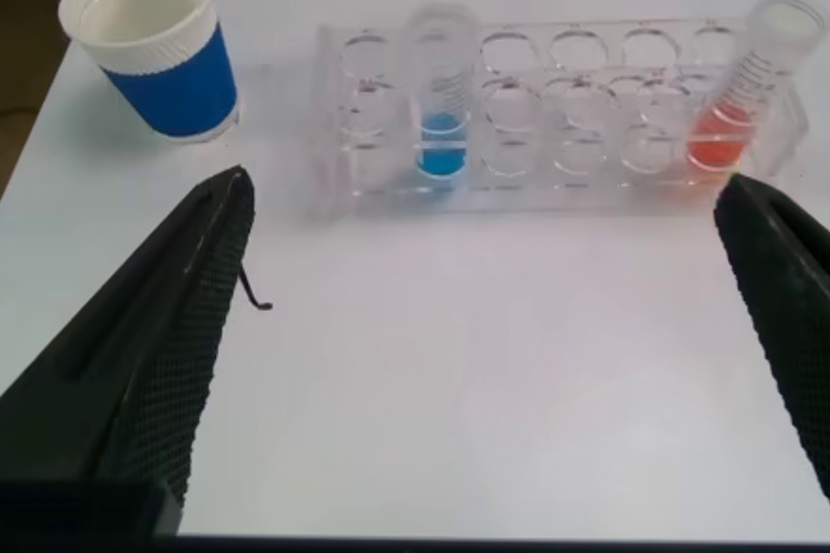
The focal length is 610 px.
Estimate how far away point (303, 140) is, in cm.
37.5
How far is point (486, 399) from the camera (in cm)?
29.1
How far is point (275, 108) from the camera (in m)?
0.390
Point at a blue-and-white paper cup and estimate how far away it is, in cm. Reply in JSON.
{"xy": [134, 8], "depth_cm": 32.3}
